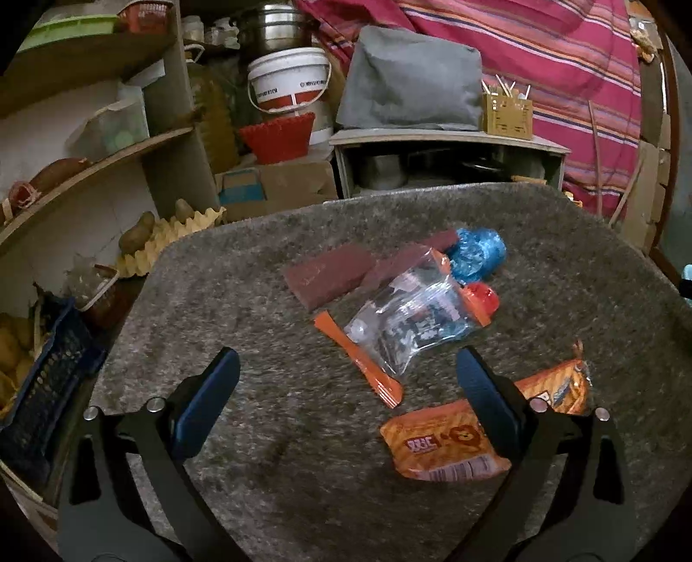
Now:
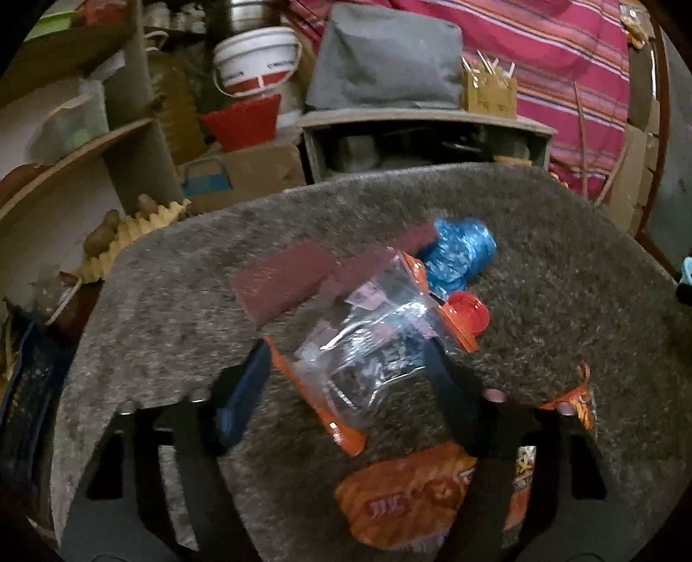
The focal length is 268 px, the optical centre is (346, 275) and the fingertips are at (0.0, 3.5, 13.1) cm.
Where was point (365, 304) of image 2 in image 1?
[404, 287]
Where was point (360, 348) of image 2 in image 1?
[399, 322]
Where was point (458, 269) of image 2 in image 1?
[475, 266]
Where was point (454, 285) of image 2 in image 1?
[471, 278]
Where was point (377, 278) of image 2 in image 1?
[412, 269]
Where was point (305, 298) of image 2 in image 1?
[349, 289]
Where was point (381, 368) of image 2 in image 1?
[415, 338]
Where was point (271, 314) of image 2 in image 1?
[321, 300]
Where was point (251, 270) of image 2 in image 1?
[303, 266]
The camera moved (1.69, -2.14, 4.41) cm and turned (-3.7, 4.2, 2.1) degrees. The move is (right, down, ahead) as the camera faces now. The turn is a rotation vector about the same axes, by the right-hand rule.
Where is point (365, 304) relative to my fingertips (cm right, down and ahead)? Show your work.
Same point in image 1: (404, 287)
Lens distortion: small
With the camera's turn undone = (404, 287) rotated by (3.7, -4.2, -2.1) degrees = (384, 268)
Parallax in y = 268 - 304 = -36 px
Pixels from centre = 268 - 275 = -7 px
Depth = (focal length * move down - pixels from centre * move ahead) / parallax = (268 * (-2.14) - (-7) * 4.41) / (-36) = (-573.52 - (-30.87)) / (-36) = -542.65 / (-36) = 15.1 cm
Right of the camera = (x - centre x) * depth / focal length = (365 - 346) * 15.1 / 268 = 1.1 cm
Down from the camera = (y - centre y) * depth / focal length = (304 - 275) * 15.1 / 268 = 1.6 cm
From the fingertips = (right, down, depth) - fingertips = (1.1, 1.6, 15.1) - (0.0, 3.5, 13.1) = (1.1, -1.9, 2.0) cm
Between the fingers? no
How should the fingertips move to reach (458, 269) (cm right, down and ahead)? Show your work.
Same point in image 1: (475, 266)
Lens distortion: too large to triangulate
Depth by eye ~ 17.5 cm
Right of the camera ~ 7.8 cm
Down from the camera ~ -0.4 cm
From the fingertips = (right, down, depth) - fingertips = (7.8, -0.4, 17.5) - (0.0, 3.5, 13.1) = (7.8, -3.9, 4.4) cm
Between the fingers? no
